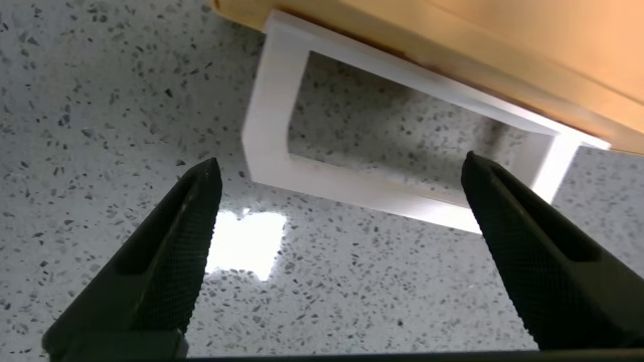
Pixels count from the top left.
> Find how much deeper the handle at column 382, row 188 is than pixel column 169, row 255 in this image. Use centimetres.
5.6 cm
> Find how much deeper pixel column 643, row 197 is than pixel column 572, row 316 in this image. Use centimetres.
16.0 cm
> Find how much deeper pixel column 309, row 201 is than pixel column 298, row 61 in this image. Use centimetres.
5.9 cm
> I'd like the distance from the camera to pixel column 27, row 15. Use centimetres.
12.3 cm
> Estimate how far from the lens pixel column 279, row 176 is. Use centimetres.
12.1 cm
> Say how far pixel column 298, row 61 is from the handle at column 382, row 188. Use centimetres.
6.0 cm
